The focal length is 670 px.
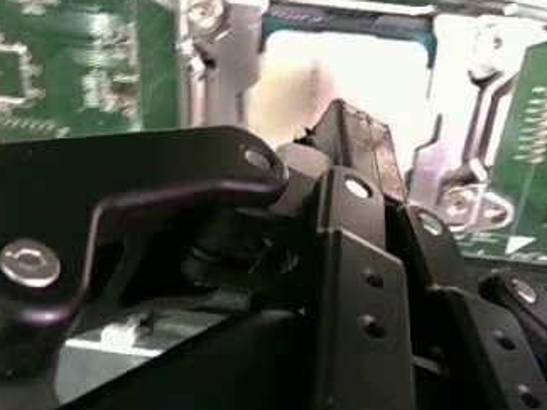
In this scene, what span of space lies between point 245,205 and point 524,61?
0.303 ft

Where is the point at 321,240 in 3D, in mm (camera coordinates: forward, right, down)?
(98, 7, 5)

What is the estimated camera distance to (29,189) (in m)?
0.082

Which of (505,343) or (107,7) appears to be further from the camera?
(107,7)

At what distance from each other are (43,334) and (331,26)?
111 mm

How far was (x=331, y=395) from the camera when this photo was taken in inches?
2.68

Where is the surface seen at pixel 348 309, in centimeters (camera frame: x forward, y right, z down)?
(8.2, 0.9, 1.3)

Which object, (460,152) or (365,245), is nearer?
(365,245)

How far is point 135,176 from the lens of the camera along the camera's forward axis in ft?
0.306

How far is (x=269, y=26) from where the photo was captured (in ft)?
0.520

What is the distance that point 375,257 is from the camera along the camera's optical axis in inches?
3.81

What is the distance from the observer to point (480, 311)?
0.096 meters

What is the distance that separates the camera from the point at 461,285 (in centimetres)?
10.8

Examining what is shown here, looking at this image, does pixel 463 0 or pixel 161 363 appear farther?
pixel 463 0

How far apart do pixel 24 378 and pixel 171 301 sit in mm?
36

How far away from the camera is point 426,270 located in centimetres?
10.7

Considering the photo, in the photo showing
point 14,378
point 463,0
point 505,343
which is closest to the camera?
point 14,378

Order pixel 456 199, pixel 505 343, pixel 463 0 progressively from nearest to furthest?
pixel 505 343 → pixel 463 0 → pixel 456 199

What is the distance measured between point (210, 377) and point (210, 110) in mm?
108

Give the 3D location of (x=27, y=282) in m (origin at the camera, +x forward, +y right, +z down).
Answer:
(0.070, -0.025, 0.008)

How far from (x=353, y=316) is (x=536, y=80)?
0.109m

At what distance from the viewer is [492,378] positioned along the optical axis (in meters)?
0.082

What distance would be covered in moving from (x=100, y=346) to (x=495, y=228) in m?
0.130
